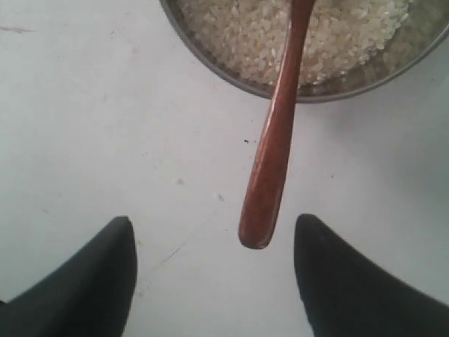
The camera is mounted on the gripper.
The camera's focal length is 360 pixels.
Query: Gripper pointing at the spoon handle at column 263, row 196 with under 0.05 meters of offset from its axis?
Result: Yes
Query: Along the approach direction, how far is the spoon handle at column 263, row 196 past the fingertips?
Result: ~0.038 meters
